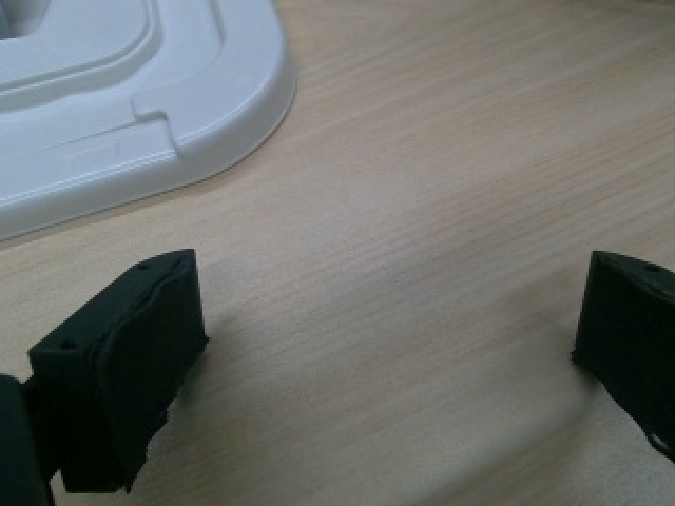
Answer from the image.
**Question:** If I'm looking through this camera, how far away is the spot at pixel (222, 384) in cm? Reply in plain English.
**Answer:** Somewhere near 10.3cm.

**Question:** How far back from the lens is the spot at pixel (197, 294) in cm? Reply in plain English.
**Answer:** Its depth is about 9.0cm.

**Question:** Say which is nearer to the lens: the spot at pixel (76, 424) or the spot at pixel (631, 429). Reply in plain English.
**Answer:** The spot at pixel (76, 424) is closest.

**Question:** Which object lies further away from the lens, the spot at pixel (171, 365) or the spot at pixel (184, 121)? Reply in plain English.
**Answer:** The spot at pixel (184, 121) lies farther out.

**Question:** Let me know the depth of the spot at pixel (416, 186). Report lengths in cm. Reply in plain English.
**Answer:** Roughly 12.5cm.

